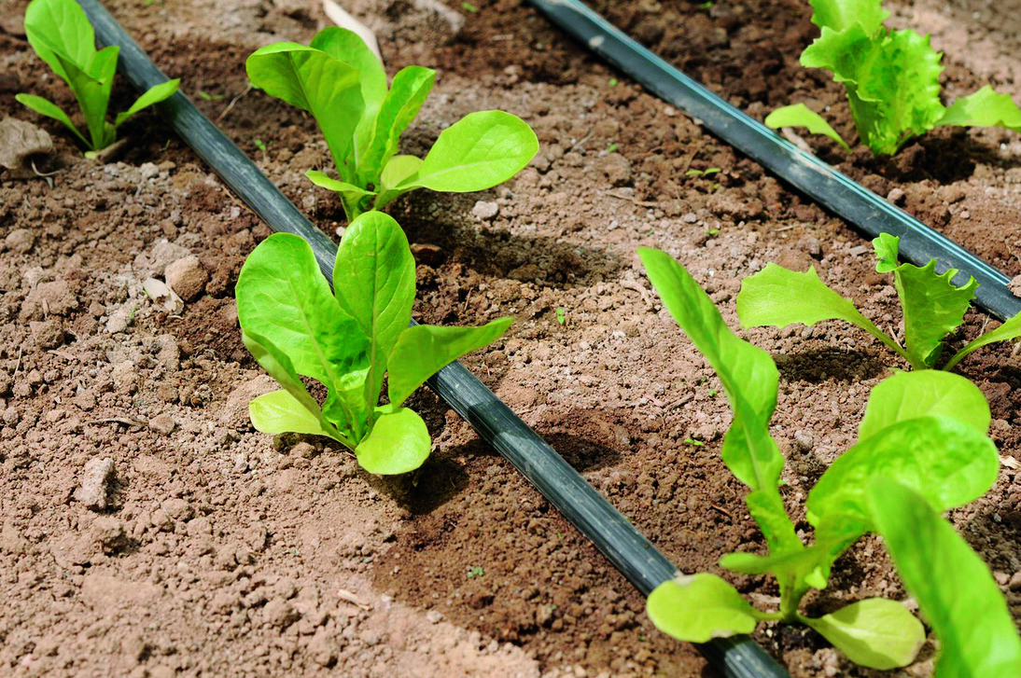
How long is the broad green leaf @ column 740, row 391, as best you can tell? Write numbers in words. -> One hundred two millimetres.
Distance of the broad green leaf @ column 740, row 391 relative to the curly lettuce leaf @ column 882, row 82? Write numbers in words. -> Two hundred fifteen millimetres.
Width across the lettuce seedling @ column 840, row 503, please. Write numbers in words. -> One hundred twenty-one millimetres.
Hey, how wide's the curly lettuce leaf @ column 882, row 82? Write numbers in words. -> Forty-five millimetres.
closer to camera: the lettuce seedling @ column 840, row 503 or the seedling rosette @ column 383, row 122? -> The lettuce seedling.
